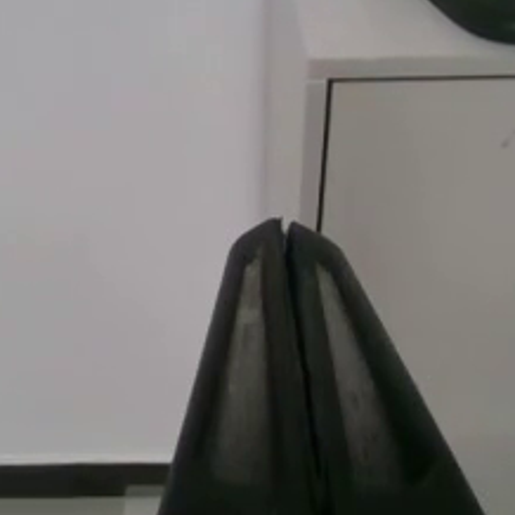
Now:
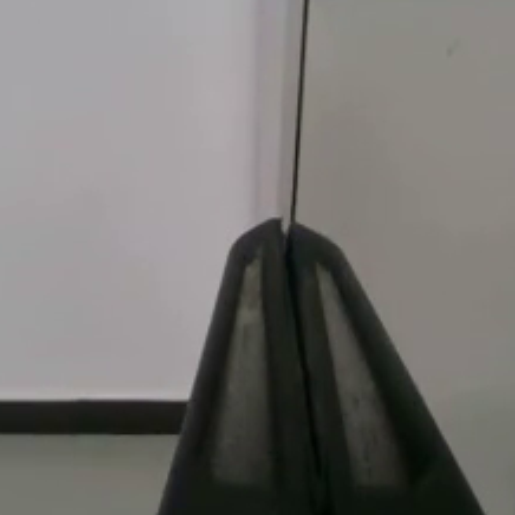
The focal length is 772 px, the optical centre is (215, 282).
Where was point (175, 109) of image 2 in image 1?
[173, 166]
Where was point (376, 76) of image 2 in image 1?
[413, 175]
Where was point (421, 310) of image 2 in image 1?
[458, 419]
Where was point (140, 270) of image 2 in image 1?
[137, 333]
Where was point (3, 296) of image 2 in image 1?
out of view
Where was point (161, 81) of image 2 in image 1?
[156, 136]
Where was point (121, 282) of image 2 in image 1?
[117, 345]
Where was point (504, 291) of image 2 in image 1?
out of view
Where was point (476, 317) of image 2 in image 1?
out of view
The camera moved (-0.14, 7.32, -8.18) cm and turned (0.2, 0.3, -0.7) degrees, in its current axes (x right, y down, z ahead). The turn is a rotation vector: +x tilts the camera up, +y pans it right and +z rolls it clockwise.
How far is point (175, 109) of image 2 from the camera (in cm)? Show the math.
Match in image 1: (173, 166)
Lens distortion: small
Corrected for the turn = (173, 166) rotated by (-0.2, -0.3, 0.7) degrees = (170, 168)
Shift in y = 168 - 109 = 59 px
Pixels from centre = 168 - 282 = -114 px
Depth = (focal length * move down - pixels from centre * move ahead) / shift = (772 * 7.32 - (-114) * (-8.18)) / 59 = (5651.04 - 932.52) / 59 = 4718.52 / 59 = 80.0 cm
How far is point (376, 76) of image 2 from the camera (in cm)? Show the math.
Match in image 1: (413, 175)
Lens distortion: small
Corrected for the turn = (413, 175) rotated by (-0.2, -0.3, 0.7) degrees = (410, 180)
Shift in y = 180 - 76 = 104 px
Pixels from centre = 180 - 282 = -102 px
Depth = (focal length * move down - pixels from centre * move ahead) / shift = (772 * 7.32 - (-102) * (-8.18)) / 104 = (5651.04 - 834.36) / 104 = 4816.68 / 104 = 46.3 cm
